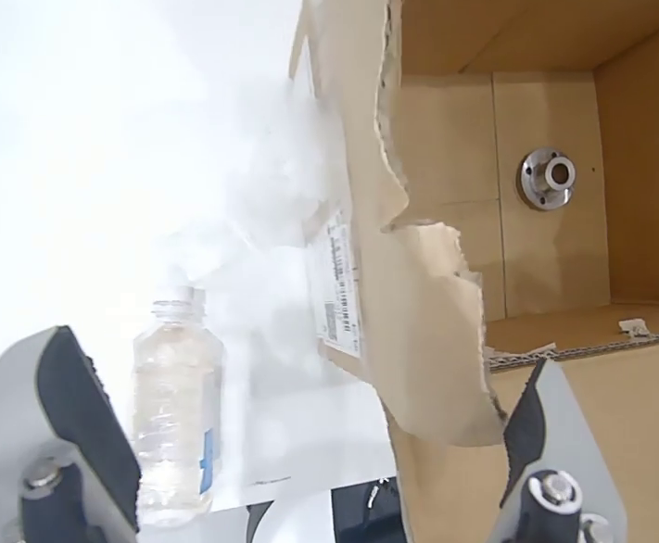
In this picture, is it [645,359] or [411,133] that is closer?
[645,359]

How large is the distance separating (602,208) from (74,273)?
48.1 cm

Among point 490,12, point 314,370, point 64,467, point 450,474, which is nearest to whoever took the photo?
point 64,467

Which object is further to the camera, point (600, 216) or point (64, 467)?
point (600, 216)

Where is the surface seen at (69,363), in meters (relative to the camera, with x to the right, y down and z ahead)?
(-0.060, 0.021, 0.097)

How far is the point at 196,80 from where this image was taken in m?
0.375

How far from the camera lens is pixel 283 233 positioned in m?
0.384

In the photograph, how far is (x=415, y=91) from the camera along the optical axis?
1.348 feet

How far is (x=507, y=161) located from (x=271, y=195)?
219 millimetres

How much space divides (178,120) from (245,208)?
0.086 m

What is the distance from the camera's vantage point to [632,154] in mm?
414

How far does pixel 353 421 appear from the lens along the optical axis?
386 mm

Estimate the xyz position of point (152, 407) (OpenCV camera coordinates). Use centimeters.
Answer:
(-13.1, 9.9, 31.1)

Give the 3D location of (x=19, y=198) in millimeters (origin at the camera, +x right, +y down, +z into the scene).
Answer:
(-241, -58, 340)

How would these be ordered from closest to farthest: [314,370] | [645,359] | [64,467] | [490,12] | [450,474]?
[64,467] < [450,474] < [645,359] < [490,12] < [314,370]

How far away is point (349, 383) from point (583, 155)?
309mm

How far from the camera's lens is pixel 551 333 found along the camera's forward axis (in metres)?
0.319

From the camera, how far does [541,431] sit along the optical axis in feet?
0.322

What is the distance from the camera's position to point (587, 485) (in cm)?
8.6

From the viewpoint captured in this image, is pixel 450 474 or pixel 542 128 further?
pixel 542 128

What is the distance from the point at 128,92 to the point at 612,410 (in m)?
0.402

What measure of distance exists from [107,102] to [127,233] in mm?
103

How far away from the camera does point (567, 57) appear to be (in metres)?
0.416
